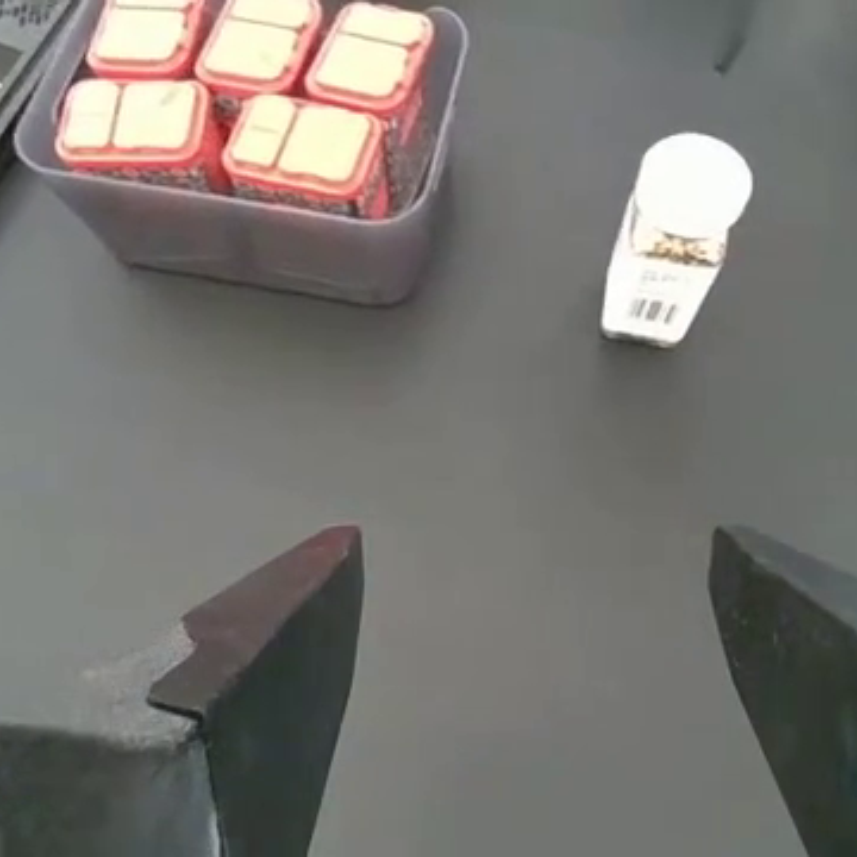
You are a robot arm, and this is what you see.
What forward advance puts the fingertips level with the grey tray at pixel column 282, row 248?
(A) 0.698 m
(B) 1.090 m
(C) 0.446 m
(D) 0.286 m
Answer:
D
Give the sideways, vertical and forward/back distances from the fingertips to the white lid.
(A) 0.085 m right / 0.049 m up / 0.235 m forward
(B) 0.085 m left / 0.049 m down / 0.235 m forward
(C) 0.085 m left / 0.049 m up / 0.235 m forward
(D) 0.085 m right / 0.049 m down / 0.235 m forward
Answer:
A
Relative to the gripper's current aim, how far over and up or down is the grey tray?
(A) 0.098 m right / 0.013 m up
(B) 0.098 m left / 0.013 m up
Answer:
B
